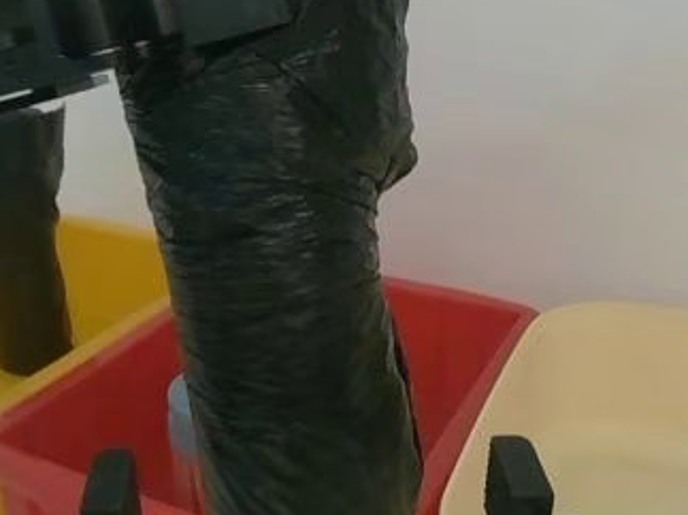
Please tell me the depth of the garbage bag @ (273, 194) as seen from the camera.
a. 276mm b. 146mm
b
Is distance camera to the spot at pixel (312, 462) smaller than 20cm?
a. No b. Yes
b
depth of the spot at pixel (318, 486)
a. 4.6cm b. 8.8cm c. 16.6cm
c
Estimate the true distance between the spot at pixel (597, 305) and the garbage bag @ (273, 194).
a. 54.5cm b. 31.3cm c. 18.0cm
b
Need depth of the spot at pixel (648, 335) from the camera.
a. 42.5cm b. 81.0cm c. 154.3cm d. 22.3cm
a
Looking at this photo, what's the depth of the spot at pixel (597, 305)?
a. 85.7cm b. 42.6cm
b
